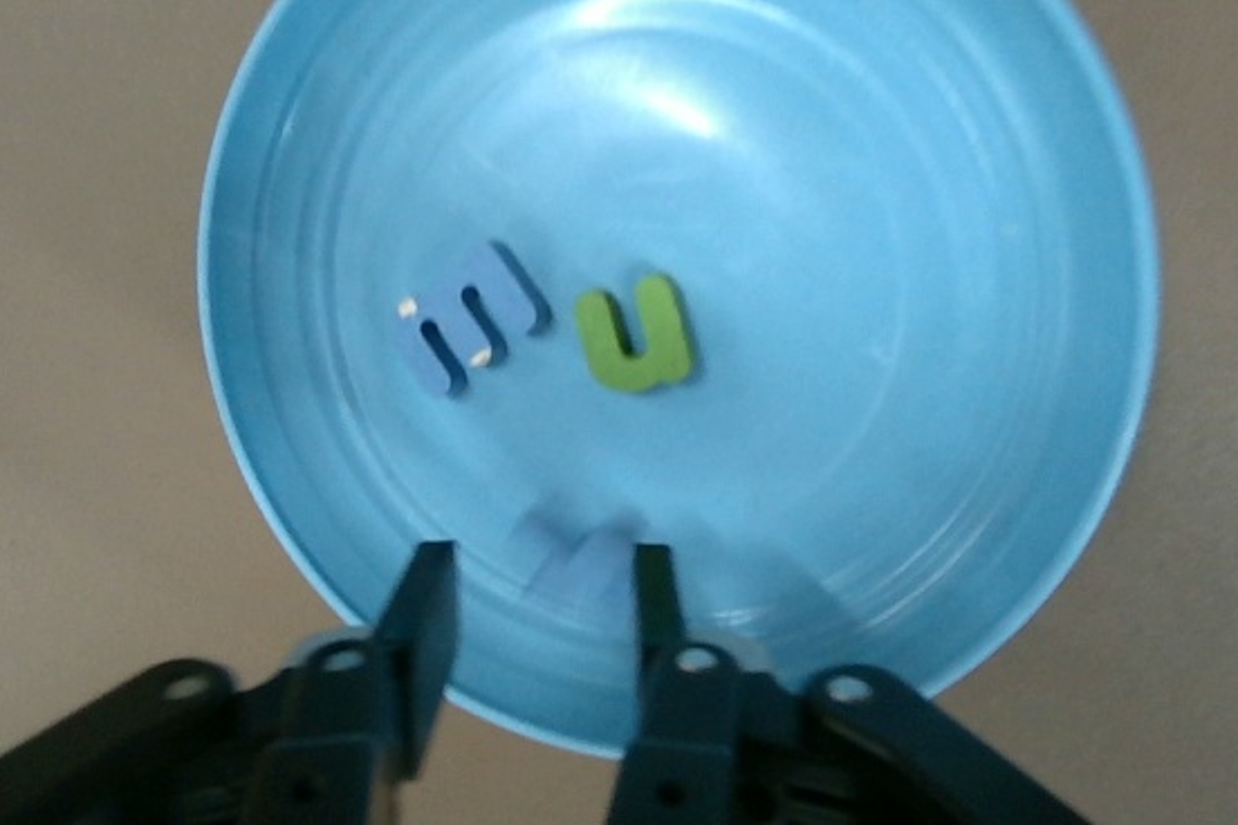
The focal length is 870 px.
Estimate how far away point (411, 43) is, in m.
0.197
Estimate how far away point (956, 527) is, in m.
0.178
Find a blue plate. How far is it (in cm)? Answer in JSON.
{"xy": [945, 86], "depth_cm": 17.0}
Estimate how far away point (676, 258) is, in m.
0.194
